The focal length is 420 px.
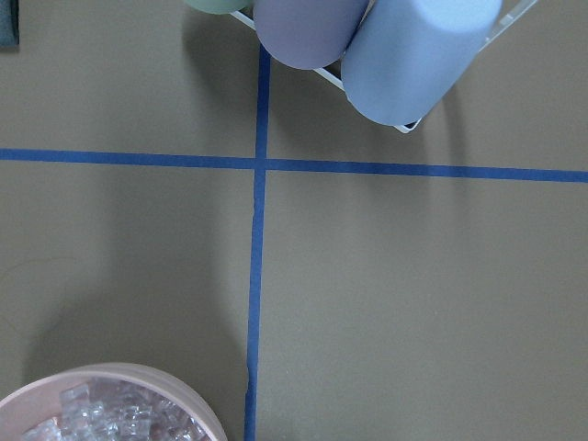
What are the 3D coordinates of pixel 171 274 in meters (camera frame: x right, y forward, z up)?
(-0.111, 0.381, -0.049)

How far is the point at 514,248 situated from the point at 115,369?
1.136 ft

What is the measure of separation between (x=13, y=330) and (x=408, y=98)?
15.18 inches

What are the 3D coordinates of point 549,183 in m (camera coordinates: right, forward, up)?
(0.231, 0.384, 0.033)

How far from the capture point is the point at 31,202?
1.238ft

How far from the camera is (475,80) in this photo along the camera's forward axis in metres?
0.38

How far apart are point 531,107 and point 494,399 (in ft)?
0.88

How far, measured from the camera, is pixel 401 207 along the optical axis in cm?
38.3

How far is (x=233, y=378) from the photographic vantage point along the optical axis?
0.38 metres

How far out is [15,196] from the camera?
0.38m

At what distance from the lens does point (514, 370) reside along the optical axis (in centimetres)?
38.7

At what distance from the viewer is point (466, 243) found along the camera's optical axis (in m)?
0.38

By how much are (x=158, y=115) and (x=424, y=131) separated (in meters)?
0.24

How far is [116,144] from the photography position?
37.8 centimetres

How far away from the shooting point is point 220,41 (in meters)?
0.38

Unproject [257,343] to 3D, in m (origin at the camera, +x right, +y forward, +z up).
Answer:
(-0.034, 0.383, -0.112)

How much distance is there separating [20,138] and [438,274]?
393mm

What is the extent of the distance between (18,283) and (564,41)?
0.54 meters
